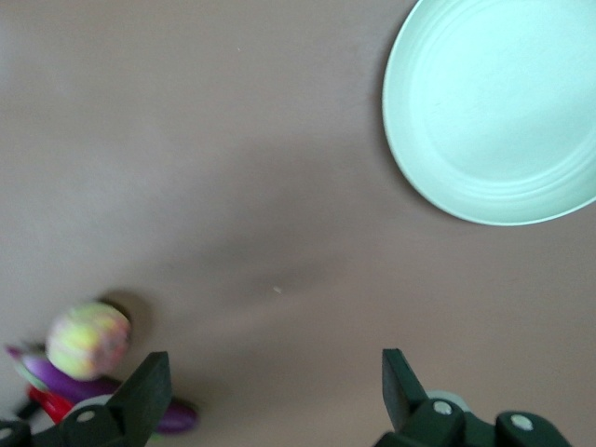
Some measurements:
Q: Horizontally, is the gripper to the left or right of the green plate at [494, 112] in the frame?
A: left
Q: Measured against the green plate at [494, 112], does the eggplant at [103, 390] sit left or right in the frame?
A: left
Q: Moving the eggplant at [103, 390] toward the green plate at [494, 112]: up or down, as seen in the picture?
A: up
Q: For the ribbed fruit at [89, 339] to end up horizontally centred in the image, which way sideways does it need to move?
A: right
Q: Moving forward 0.4 meters, would the gripper's fingertips go farther than the eggplant at [103, 390]?
A: yes
